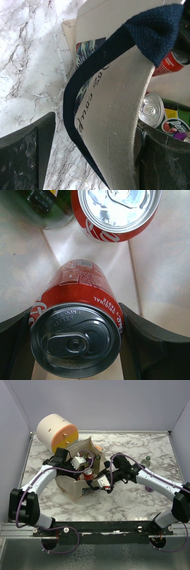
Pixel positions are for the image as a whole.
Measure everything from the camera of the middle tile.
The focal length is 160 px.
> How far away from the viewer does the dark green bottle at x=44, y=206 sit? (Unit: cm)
Depth: 11.3 cm.
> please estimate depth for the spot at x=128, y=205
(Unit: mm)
About 104 mm.
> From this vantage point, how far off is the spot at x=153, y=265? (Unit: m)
The depth is 0.198 m.
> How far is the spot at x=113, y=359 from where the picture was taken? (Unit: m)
0.097 m.
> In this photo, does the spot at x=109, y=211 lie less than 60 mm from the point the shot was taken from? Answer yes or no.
No.
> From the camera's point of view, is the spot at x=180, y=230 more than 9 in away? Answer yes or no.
No.
